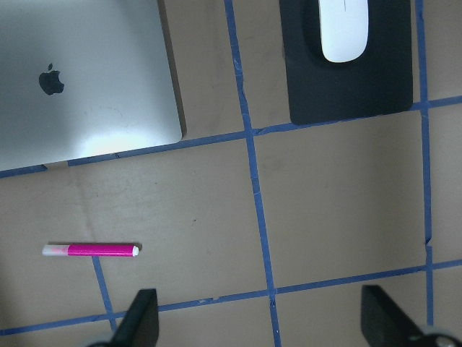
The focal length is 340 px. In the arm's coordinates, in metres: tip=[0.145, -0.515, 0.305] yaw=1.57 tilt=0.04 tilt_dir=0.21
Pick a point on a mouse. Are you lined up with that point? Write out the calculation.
Mouse: pixel (343, 18)
Going straight down, the gripper lands at: (239, 182)
Error right in the picture ~ 0.127 m
Error up in the picture ~ 0.203 m
Picture right, in the arm's axes = (cos(yaw), sin(yaw)) = (cos(1.57), sin(1.57)) = (0.001, 1.000)
Picture up, in the arm's axes = (-sin(yaw), cos(yaw)) = (-1.000, 0.001)
Move = error right * picture right + error up * picture up = 0.127 * (0.001, 1.000) + 0.203 * (-1.000, 0.001) = (-0.203, 0.127) m
New position = tip + move = (0.145, -0.515) + (-0.203, 0.127) = (-0.058, -0.388) m
Distance to move = sqrt((-0.203)**2 + 0.127**2) = 0.239 m
Lined up (within 0.02 m)? 0.239 >= 0.02, so no
